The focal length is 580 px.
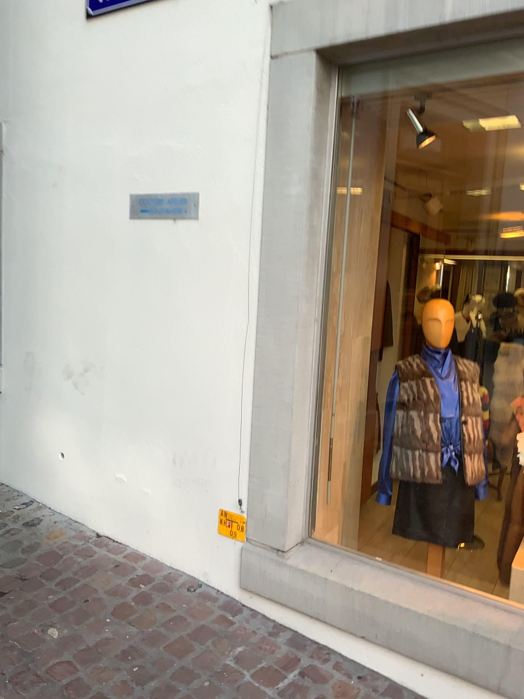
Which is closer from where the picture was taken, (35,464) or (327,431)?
(327,431)

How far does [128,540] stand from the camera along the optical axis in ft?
9.10

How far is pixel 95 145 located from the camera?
8.95 ft

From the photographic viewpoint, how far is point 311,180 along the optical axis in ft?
7.10

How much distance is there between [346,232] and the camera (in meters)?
2.57

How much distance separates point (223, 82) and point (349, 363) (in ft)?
4.43

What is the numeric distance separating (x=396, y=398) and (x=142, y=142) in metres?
1.63

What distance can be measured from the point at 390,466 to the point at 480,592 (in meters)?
0.70

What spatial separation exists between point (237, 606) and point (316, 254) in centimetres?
146

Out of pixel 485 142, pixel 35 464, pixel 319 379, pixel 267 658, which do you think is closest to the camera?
pixel 267 658

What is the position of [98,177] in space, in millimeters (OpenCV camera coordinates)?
(-777, -800, 2736)

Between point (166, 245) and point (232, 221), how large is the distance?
1.20 feet

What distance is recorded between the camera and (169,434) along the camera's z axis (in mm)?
2611

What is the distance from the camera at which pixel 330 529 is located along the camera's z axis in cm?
256

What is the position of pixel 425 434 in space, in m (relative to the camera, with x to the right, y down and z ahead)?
(0.72, 0.38, 2.57)

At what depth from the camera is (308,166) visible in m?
2.15

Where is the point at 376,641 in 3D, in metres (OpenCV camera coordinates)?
(0.41, 1.06, 2.09)

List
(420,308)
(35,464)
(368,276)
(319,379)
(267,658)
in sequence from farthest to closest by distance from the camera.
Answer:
(35,464) > (368,276) > (420,308) > (319,379) > (267,658)

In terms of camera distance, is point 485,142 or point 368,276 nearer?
point 368,276

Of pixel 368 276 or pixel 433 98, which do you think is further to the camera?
pixel 368 276

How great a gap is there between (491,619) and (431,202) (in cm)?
312

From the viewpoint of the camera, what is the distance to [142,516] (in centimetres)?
273

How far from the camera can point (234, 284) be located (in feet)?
7.74
